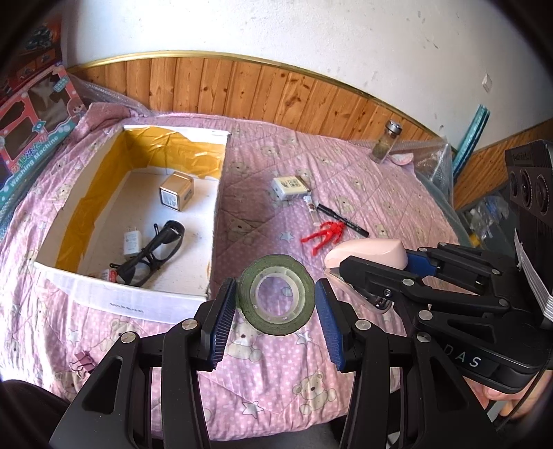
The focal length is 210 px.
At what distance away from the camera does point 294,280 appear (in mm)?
127

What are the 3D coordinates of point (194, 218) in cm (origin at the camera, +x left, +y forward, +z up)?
(14.4, 36.7, 1.9)

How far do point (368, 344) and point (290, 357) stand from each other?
239 millimetres

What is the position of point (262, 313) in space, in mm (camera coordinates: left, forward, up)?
(6, 112, -47)

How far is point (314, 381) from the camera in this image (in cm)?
24.3

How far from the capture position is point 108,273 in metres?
0.217

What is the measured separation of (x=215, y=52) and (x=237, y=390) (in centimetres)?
80.2

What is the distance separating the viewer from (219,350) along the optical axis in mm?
76

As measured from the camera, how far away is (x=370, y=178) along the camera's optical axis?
2.125ft

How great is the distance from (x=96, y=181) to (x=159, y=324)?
251 millimetres

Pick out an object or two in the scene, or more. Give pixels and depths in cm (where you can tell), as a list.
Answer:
- pink clip [83,363]
- white plug [132,241]: 28.0 cm
- pink quilt [380,193]: 60.4 cm
- white box [145,301]: 17.4 cm
- small carton [176,195]: 33.6 cm

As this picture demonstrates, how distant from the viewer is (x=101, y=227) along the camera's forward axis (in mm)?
290

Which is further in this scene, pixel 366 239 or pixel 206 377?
pixel 206 377

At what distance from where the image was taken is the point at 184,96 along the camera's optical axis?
1.856ft

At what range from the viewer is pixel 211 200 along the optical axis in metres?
0.404

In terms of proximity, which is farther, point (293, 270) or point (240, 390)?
point (240, 390)

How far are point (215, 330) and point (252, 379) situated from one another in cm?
21.9
